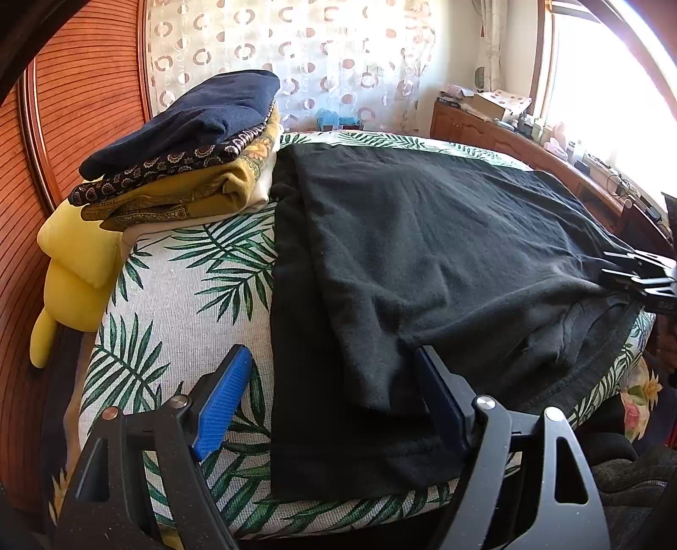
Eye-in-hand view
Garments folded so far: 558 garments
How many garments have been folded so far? 558 garments
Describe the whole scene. A black piece of clothing is spread out on a surface covered with a leaf-print cloth, with a stack of folded fabrics to its left. Gripper fingers reach in from the bottom, and another gripper is at the right edge. Behind are a patterned curtain, a wooden cabinet with clutter on top and a bright window.
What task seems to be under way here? It looks like clothes are being folded and stacked.
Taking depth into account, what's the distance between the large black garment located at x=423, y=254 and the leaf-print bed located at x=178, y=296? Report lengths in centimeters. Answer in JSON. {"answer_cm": 14.9}
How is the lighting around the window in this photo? The window on the right is very bright and looks washed out.
